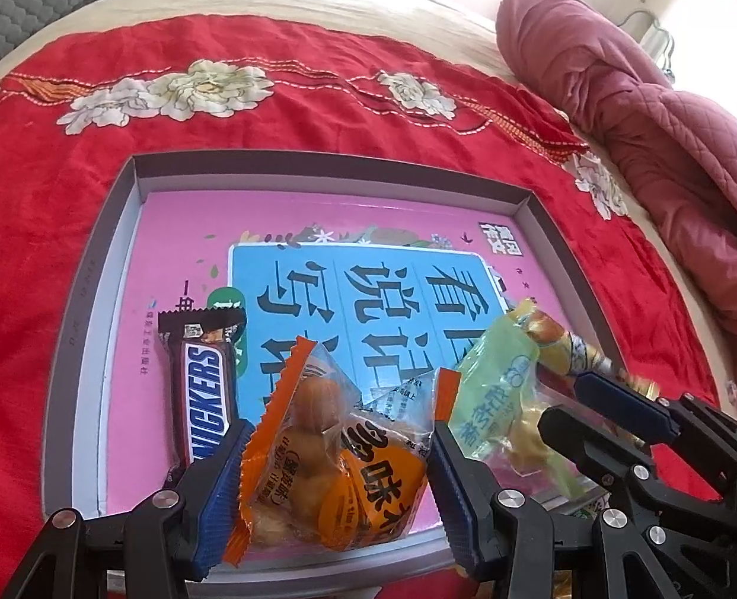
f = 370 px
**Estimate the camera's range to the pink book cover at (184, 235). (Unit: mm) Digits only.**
189

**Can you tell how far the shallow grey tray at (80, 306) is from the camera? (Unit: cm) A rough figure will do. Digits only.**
13

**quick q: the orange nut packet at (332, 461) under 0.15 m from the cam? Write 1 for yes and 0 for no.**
1

